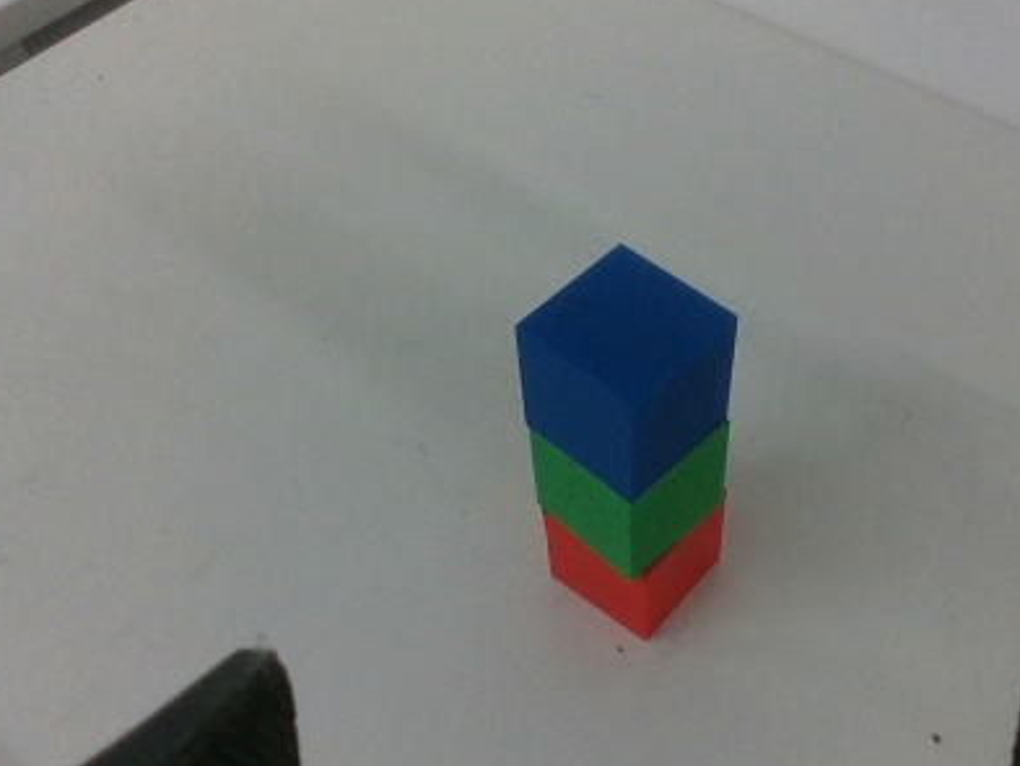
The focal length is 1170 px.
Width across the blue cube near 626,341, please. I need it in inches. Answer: About 2.7 inches across.
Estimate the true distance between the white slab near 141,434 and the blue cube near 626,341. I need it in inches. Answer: Approximately 10.6 inches.
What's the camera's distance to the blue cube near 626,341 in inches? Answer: Maybe 13.9 inches.
